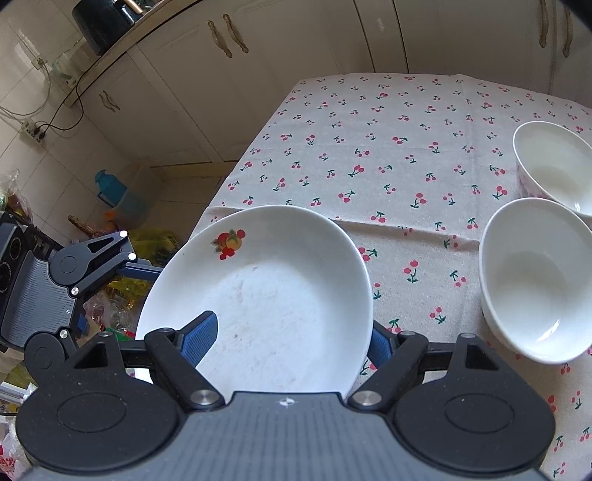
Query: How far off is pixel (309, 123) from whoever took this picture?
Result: 34.3 cm
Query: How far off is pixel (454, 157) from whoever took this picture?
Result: 23.1 cm
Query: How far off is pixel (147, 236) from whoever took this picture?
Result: 106.4 cm
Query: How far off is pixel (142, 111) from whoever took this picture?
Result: 101.8 cm
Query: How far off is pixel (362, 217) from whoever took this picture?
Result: 24.2 cm
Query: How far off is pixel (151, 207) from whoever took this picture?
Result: 147.1 cm
